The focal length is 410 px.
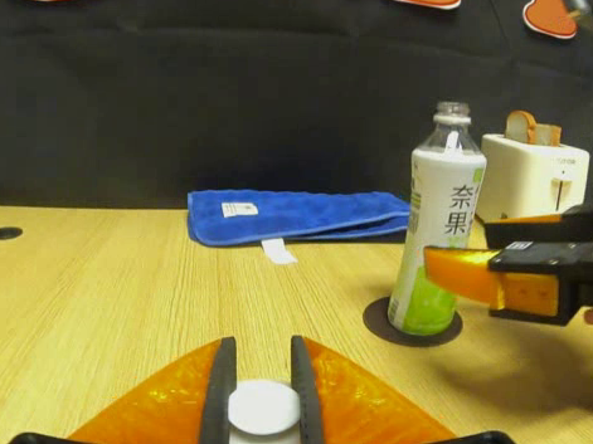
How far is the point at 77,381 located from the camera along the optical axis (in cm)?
24.6

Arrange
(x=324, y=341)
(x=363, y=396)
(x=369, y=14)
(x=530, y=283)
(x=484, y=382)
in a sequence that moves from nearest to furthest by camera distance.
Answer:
(x=363, y=396) → (x=530, y=283) → (x=484, y=382) → (x=324, y=341) → (x=369, y=14)

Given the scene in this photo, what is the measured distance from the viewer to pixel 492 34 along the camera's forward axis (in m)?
0.54

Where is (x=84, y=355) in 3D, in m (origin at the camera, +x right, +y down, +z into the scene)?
(-0.166, 0.129, 0.279)

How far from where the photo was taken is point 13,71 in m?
0.48

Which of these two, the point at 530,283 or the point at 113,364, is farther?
the point at 113,364

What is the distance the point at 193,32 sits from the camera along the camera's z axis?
0.52 metres

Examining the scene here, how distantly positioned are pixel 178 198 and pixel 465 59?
53.9 cm

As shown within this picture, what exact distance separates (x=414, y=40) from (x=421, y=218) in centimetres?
40.9

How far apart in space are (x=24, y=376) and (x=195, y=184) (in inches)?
17.91

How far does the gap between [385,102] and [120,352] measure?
535 millimetres

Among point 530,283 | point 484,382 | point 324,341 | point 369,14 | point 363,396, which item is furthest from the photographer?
point 369,14

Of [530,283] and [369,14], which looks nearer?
[530,283]

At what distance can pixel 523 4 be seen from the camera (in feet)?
1.68

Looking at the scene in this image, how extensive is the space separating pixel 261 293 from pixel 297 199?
0.807 feet

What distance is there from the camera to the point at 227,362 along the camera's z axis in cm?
13.1

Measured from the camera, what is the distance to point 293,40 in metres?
0.54

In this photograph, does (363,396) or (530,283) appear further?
(530,283)

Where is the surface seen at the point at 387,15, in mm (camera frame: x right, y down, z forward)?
(148, -351, 530)

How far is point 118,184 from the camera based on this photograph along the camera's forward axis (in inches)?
24.37

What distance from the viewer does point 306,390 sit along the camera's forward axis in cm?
11.4

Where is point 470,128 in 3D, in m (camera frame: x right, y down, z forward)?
(0.294, -0.167, 0.613)

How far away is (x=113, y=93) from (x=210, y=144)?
0.18 metres
